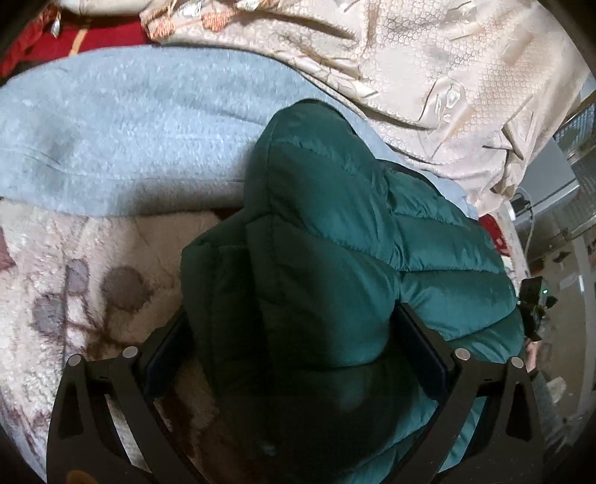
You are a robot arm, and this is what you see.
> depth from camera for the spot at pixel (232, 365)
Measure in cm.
7.5 cm
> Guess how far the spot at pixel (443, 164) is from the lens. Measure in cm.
32.5 cm
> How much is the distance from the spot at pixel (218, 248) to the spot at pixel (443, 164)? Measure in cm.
40.0 cm
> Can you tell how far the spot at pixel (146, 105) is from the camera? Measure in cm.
11.2 cm
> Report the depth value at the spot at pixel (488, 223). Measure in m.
0.430 m
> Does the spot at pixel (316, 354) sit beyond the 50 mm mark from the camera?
Yep
